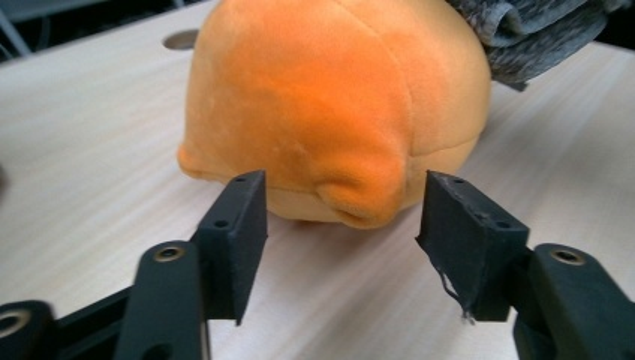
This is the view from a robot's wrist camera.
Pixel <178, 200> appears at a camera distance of 18.2 cm.
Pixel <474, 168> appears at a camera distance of 19.5 cm.
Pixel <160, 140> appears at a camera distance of 21.9 cm.
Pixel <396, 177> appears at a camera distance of 10.9 cm.
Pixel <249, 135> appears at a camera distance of 12.6 cm.
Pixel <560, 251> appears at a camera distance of 6.7 cm.
